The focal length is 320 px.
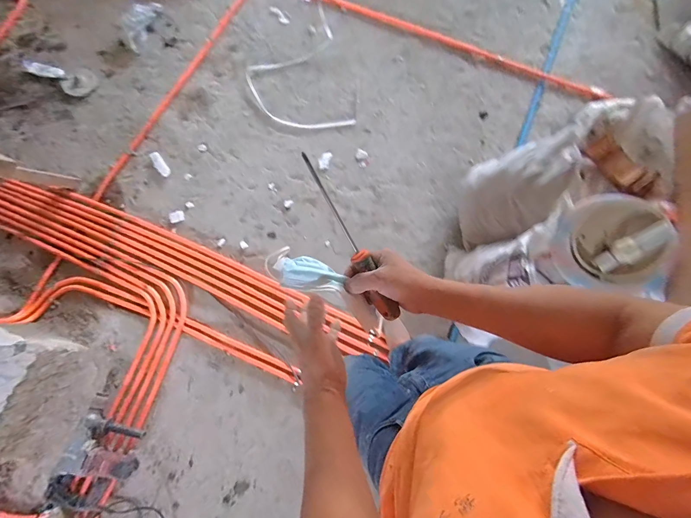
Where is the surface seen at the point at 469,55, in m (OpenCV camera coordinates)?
(0.591, -0.970, 1.539)

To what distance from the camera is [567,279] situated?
2.952 feet

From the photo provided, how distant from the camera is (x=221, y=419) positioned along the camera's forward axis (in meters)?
1.282

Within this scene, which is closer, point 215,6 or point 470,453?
point 470,453

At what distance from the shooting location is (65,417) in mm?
1218

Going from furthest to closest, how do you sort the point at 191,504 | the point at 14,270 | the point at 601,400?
the point at 14,270
the point at 191,504
the point at 601,400

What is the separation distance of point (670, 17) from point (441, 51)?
1.119m

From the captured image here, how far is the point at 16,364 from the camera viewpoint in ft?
3.435

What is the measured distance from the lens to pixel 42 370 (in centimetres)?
115.5

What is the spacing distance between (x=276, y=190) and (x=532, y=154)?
1.009 metres

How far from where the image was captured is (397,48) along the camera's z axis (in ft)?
5.004

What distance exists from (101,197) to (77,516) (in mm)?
1234

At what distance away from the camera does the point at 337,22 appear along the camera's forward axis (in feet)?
5.087

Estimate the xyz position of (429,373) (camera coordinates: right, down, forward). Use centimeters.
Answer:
(16.6, 22.5, 63.6)

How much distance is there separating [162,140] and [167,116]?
125 millimetres

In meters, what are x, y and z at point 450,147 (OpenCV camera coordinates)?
(0.488, -0.518, 1.494)

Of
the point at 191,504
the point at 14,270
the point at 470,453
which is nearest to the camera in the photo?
the point at 470,453

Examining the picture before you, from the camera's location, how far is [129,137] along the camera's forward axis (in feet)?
4.877

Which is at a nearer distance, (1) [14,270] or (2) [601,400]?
(2) [601,400]

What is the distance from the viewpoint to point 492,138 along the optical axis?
149.9 cm

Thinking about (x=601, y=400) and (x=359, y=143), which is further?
(x=359, y=143)

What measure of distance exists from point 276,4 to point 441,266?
5.009ft

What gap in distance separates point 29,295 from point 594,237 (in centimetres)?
205.5
